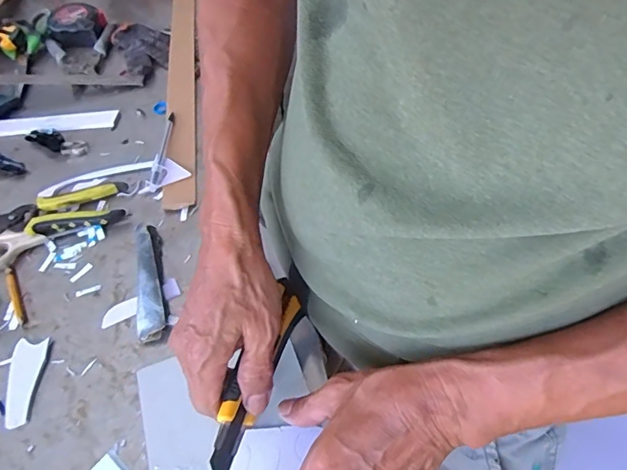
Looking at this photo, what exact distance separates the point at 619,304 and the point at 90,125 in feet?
2.169

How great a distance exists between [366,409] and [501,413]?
80 millimetres

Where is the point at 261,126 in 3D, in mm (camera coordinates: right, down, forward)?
(-39, -83, 361)

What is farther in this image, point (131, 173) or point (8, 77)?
point (8, 77)

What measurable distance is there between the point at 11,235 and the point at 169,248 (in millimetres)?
177

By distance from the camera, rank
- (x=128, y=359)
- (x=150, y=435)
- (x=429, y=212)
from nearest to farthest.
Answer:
(x=429, y=212) → (x=150, y=435) → (x=128, y=359)

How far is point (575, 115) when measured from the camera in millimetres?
182

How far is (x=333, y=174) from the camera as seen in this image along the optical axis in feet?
0.847

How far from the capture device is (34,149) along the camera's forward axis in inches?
25.56

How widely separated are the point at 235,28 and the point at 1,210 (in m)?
0.417

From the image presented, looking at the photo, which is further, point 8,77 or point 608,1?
point 8,77

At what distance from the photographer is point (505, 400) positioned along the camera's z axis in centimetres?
26.8

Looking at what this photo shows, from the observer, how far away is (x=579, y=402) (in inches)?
10.02

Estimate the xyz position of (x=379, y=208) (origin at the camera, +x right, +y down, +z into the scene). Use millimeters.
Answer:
(35, -14, 243)

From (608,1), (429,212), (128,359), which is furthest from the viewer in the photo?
(128,359)

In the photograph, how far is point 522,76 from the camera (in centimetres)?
18.5

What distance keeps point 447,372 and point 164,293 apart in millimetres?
306

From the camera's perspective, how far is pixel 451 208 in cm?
22.7

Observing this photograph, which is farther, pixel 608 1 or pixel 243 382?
pixel 243 382

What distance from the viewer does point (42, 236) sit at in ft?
1.775

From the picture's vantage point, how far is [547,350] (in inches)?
10.44

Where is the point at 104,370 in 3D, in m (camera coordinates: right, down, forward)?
(-0.190, 0.124, 0.440)

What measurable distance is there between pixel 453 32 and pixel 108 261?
1.469ft
